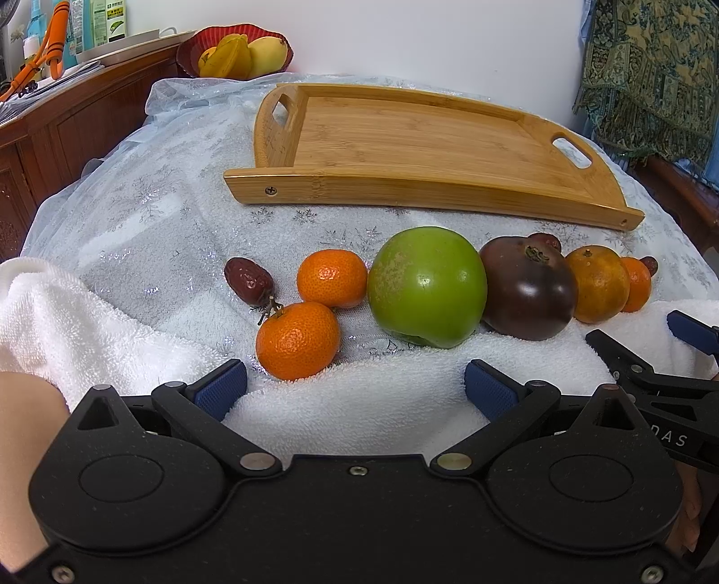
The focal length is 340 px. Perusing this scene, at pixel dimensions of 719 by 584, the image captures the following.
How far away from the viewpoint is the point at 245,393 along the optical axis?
0.136 meters

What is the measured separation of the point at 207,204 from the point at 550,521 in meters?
0.256

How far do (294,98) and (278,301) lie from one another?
267 mm

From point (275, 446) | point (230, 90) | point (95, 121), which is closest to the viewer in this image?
point (275, 446)

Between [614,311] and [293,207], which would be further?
[293,207]

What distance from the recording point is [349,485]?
55 mm

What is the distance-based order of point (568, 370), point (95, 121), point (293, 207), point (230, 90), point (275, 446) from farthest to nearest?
point (230, 90) → point (95, 121) → point (293, 207) → point (568, 370) → point (275, 446)

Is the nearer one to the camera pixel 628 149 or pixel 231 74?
pixel 231 74

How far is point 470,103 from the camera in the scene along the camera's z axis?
399 millimetres

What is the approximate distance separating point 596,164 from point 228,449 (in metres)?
0.409

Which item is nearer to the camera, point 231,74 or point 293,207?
point 293,207

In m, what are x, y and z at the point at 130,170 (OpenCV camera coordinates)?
(-0.232, -0.115, 0.272)

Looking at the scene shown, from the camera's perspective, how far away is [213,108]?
0.377m

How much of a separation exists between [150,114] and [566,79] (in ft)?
2.979

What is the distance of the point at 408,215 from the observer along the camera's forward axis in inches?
9.17

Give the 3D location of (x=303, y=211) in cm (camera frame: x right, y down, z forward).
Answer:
(-3.7, -4.9, 22.6)

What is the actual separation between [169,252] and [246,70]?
0.424 metres

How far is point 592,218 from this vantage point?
244mm

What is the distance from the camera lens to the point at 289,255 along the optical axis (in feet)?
0.654

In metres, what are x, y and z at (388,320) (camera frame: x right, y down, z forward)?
(0.014, 0.017, 0.149)

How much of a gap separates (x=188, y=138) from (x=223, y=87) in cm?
14.8

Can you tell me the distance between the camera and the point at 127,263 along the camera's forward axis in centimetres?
18.6

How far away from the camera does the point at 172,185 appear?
9.68 inches
